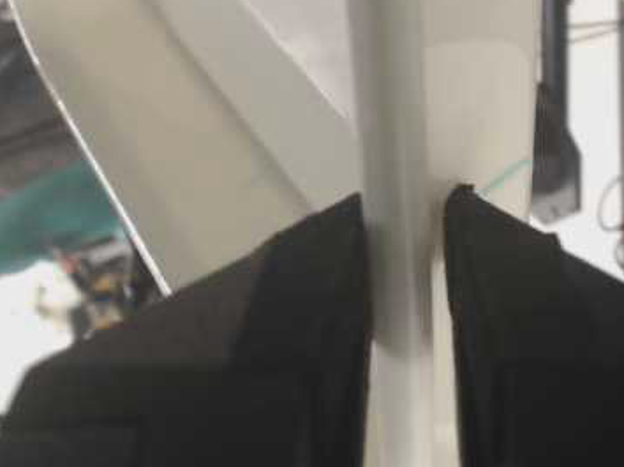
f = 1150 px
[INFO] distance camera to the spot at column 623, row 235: 1.54 metres
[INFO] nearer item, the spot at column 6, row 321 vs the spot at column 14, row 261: the spot at column 14, row 261
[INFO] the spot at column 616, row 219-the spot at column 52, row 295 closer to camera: the spot at column 616, row 219
